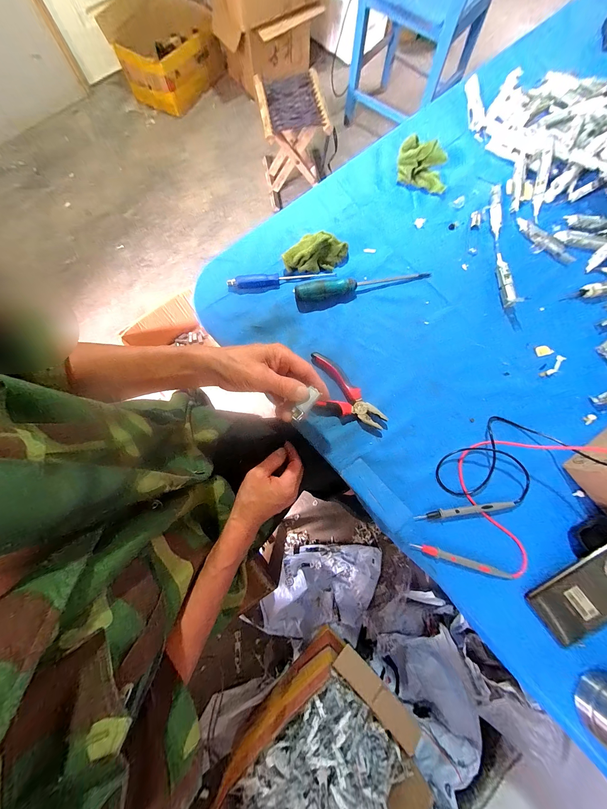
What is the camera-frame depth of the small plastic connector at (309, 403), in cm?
33.7
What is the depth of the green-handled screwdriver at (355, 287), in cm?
45.9
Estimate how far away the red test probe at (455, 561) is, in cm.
37.3
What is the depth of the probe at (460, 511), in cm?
38.7
